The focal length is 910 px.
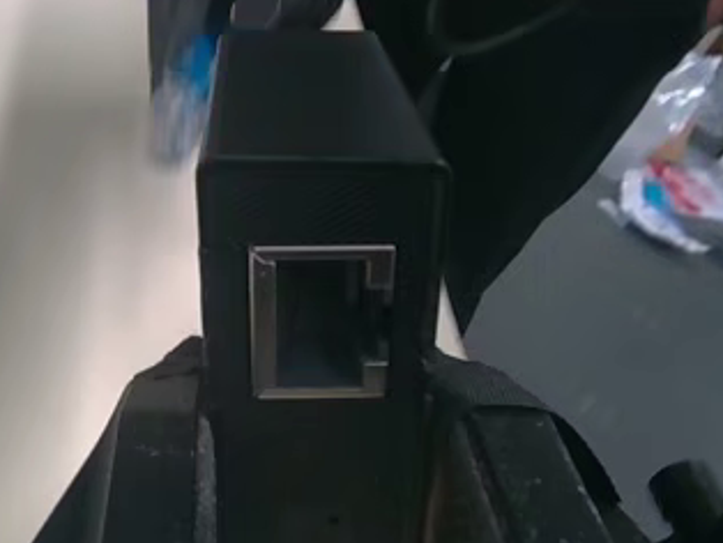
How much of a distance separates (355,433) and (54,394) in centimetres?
15.2

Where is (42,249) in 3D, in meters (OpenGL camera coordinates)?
(-0.092, 0.006, -0.253)

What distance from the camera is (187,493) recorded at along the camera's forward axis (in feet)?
0.22

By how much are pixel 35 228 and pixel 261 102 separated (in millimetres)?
188

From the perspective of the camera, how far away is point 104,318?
242 mm

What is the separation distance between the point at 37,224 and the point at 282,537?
0.20 metres

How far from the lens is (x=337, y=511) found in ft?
0.28

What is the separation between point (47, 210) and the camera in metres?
0.27

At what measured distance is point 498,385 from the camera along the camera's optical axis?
0.09 m

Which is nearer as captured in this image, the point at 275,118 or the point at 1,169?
the point at 275,118

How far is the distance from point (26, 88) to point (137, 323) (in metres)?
0.12

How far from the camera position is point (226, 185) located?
7.7 cm

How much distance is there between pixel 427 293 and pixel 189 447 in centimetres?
2.4

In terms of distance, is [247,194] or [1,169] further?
[1,169]

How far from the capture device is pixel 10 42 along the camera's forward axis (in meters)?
0.33

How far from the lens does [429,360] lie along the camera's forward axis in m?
0.08

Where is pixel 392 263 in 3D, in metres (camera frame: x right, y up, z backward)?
(0.002, 0.001, -0.079)

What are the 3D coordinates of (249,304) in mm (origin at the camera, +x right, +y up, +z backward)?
(-10, -3, -79)

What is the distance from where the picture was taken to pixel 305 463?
0.08 meters
